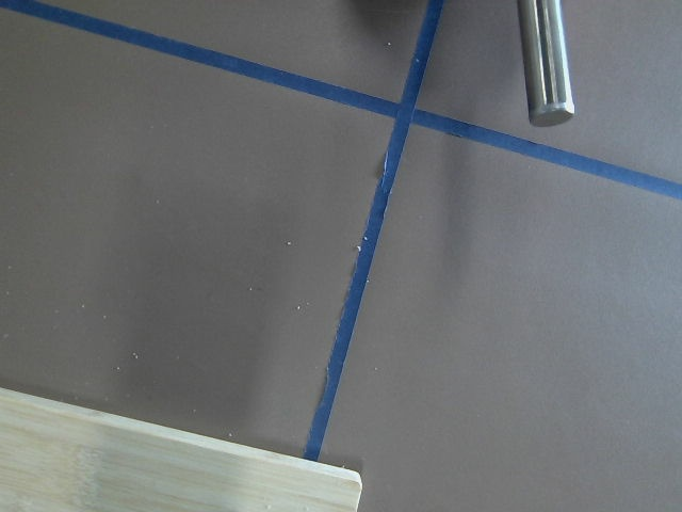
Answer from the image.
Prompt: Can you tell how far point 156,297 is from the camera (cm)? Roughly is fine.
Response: Roughly 33 centimeters.

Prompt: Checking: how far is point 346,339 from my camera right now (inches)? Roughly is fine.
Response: 13 inches, roughly.

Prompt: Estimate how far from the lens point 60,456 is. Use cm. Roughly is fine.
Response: The depth is 31 centimeters.

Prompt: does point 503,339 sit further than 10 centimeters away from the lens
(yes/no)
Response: Yes

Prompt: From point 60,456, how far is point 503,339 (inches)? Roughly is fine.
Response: It comes to 12 inches.

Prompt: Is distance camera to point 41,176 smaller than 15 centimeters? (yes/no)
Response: No

